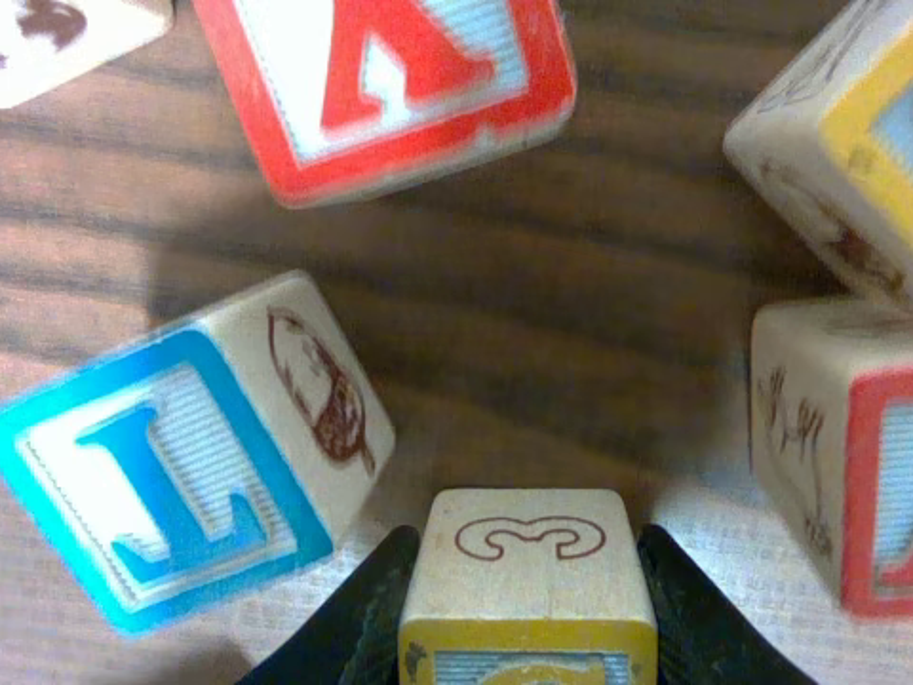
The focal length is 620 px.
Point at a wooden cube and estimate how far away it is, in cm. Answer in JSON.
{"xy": [527, 609], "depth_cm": 7.2}
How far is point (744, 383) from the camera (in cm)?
9.3
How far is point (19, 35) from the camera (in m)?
0.07
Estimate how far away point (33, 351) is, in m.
0.10
